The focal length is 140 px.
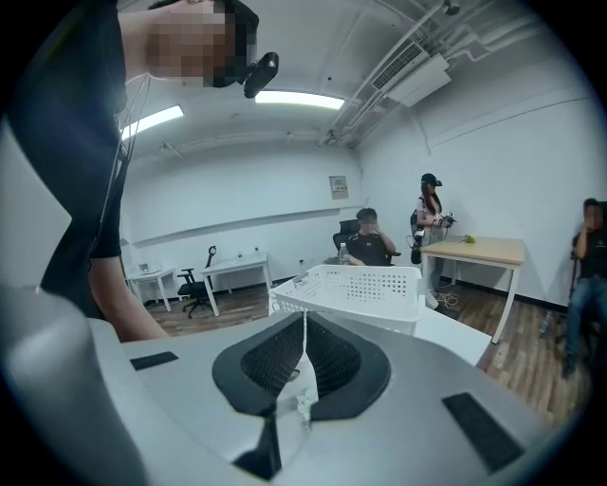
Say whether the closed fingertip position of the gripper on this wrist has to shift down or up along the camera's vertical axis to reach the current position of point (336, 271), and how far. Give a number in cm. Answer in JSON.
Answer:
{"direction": "down", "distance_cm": 6.1}

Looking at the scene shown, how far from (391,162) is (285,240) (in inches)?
105.86

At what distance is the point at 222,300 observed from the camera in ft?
8.312

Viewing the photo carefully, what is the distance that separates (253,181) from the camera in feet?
8.826

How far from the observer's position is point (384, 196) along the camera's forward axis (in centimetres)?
273.1

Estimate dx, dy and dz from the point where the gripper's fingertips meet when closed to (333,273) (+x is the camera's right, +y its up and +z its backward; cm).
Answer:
(11.9, -7.0, -42.9)

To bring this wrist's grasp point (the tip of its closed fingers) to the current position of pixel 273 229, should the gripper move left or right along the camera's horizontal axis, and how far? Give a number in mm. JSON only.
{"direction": "left", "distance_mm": 624}

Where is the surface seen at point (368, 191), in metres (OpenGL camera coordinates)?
(1.529, 1.197, -3.136)

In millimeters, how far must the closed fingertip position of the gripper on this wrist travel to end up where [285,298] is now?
275

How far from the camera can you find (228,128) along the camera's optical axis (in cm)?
211.1

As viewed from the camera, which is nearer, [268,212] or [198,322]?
[198,322]

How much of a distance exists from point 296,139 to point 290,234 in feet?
6.915

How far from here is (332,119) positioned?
92.41 inches

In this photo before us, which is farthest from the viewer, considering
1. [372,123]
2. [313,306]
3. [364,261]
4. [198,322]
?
[372,123]

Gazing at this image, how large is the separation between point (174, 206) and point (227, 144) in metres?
1.689

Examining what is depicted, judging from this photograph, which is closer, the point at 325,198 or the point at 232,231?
the point at 232,231

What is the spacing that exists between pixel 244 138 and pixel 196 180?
4.226 feet

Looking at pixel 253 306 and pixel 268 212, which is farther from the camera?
pixel 268 212

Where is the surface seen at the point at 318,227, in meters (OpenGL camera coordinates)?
(0.316, 0.320, -3.170)

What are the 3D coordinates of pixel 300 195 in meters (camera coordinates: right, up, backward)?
(-0.081, 0.989, -2.955)

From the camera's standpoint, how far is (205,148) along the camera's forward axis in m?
2.325

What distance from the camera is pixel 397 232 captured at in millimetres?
2585

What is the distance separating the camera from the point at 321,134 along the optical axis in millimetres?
2574

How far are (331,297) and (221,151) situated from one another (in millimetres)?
3360

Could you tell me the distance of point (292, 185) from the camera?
9.493 feet

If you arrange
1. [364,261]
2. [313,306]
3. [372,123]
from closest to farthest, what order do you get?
[313,306]
[364,261]
[372,123]

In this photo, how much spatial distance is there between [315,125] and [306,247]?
2.623 metres
